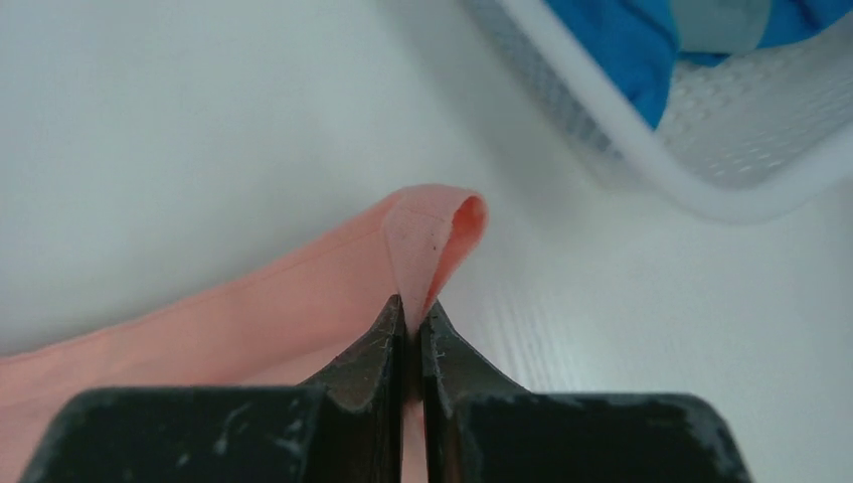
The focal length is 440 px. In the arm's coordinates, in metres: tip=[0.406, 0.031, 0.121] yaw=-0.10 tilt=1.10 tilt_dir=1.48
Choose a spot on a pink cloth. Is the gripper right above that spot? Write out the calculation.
Pink cloth: at (256, 332)
Where the gripper would land: (423, 321)
Offset right in the image: about -0.089 m
Offset up in the image: about -0.007 m
Image right, in the arm's axes = (cos(yaw), sin(yaw)) = (cos(-0.10), sin(-0.10)) = (0.995, -0.100)
Image up, in the arm's axes = (-sin(yaw), cos(yaw)) = (0.100, 0.995)
Move = offset right * image right + offset up * image up = -0.089 * (0.995, -0.100) + (-0.007) * (0.100, 0.995) = (-0.089, 0.002) m
Goal = tip + move = (0.406, 0.031) + (-0.089, 0.002) = (0.317, 0.033) m
Distance to move = sqrt((-0.089)^2 + 0.002^2) = 0.089 m
Lined up (within 0.02 m)? 0.089 >= 0.02, so no
